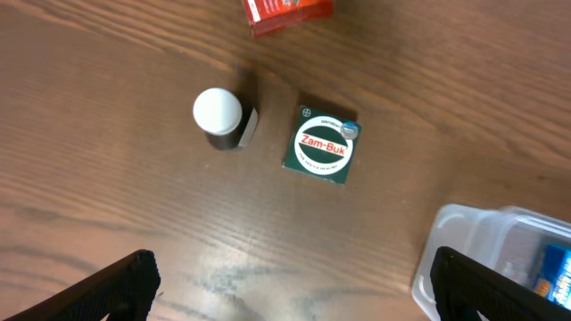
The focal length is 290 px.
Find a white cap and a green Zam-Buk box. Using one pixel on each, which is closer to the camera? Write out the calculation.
White cap: pixel (217, 110), depth ≈ 18.9 cm
Green Zam-Buk box: pixel (326, 135), depth ≈ 27.8 cm
Compare the depths: 18.9 < 27.8
Closer to the camera: white cap
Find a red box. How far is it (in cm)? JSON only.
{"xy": [272, 13], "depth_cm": 26.6}
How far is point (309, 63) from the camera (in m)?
0.304
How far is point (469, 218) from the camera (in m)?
0.309
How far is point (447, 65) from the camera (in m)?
0.309
